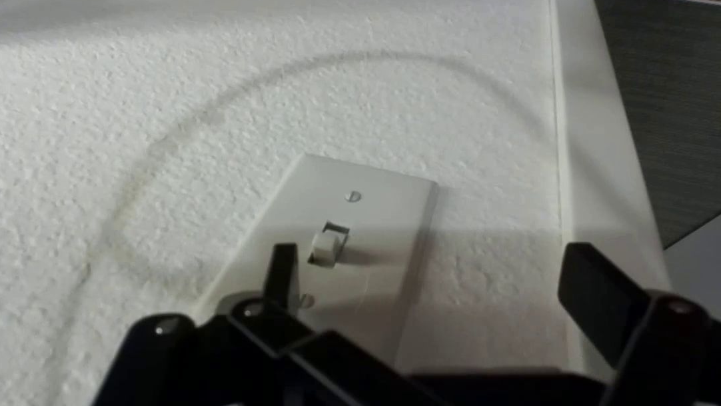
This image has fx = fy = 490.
Prompt: Which lies at the greater depth: point (x=117, y=13) or point (x=475, y=323)? Format: JSON
Response: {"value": "point (x=117, y=13)"}

Prompt: Which lies at the greater depth: point (x=655, y=84) or the off-white wall seen at (x=30, y=173)? Format: JSON
Response: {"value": "point (x=655, y=84)"}

Prompt: Which lies at the greater depth: the white switch plate seen at (x=388, y=203) or point (x=173, y=263)? Format: JSON
Response: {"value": "white switch plate seen at (x=388, y=203)"}

Prompt: camera to point (x=470, y=239) distance pls
Give it in inches. Format: JSON
Response: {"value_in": 8.1}

